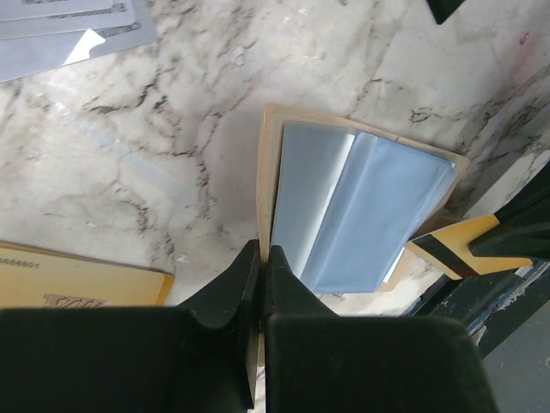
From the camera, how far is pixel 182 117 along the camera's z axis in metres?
0.143

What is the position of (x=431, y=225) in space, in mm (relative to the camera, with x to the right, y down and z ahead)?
(100, 10, 216)

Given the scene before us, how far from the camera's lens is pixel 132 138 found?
0.140 m

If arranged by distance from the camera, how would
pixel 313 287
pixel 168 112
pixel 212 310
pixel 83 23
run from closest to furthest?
pixel 212 310 < pixel 83 23 < pixel 168 112 < pixel 313 287

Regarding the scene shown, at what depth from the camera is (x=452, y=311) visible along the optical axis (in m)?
0.287

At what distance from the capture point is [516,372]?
38.5cm

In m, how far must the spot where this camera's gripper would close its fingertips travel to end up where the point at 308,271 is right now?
0.055

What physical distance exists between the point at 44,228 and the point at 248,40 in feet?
0.391

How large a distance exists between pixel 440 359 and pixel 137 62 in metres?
0.138

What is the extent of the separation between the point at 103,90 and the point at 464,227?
0.198m

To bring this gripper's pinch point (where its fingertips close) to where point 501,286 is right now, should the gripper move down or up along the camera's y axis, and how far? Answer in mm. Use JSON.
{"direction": "down", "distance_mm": 48}

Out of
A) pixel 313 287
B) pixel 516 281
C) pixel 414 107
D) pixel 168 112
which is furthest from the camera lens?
pixel 516 281

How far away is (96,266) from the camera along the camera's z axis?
0.160m

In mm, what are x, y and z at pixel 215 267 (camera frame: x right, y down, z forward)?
(-34, 31, 184)

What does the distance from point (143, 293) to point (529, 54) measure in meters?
0.247

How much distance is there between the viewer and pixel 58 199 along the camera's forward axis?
0.142 metres

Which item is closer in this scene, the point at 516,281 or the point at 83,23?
the point at 83,23

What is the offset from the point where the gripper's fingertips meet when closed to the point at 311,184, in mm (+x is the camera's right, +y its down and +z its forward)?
(23, -32, 19)

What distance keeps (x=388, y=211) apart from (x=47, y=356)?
181 mm

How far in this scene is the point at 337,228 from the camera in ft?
0.608

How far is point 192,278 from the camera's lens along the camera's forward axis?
0.600 ft

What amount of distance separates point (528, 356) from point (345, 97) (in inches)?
15.63

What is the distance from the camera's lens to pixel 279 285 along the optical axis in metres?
0.095

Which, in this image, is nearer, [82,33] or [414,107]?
[82,33]

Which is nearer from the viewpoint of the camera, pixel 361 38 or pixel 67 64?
pixel 67 64

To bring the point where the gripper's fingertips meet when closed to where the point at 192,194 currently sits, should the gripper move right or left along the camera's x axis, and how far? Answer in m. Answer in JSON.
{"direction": "left", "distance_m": 0.034}

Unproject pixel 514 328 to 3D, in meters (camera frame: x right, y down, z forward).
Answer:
(0.235, 0.117, 0.330)
